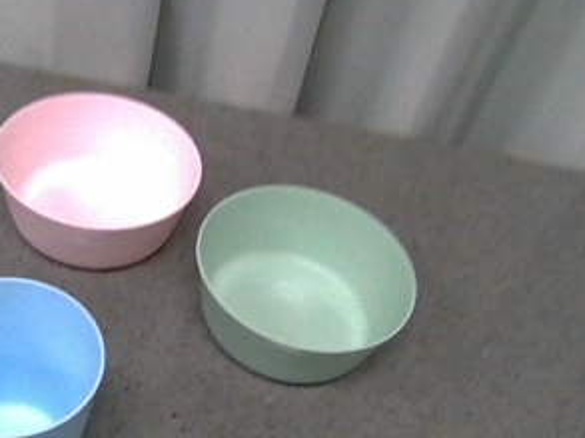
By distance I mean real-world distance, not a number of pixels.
I'd like to know the distance between the spot at pixel <66, 9> and the spot at pixel <148, 177>. A rough figure will do. Answer in a sentence.
Answer: The distance separating the spot at pixel <66, 9> and the spot at pixel <148, 177> is roughly 14 cm.
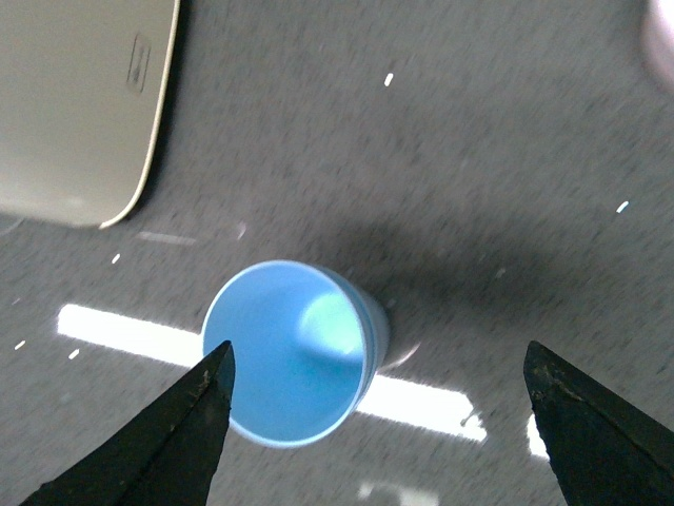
I'd like to know the distance between the spot at pixel <652, 180> and the spot at pixel <384, 236>. A rough figure will do. Answer in a sentence.
Answer: The distance separating the spot at pixel <652, 180> and the spot at pixel <384, 236> is roughly 16 cm.
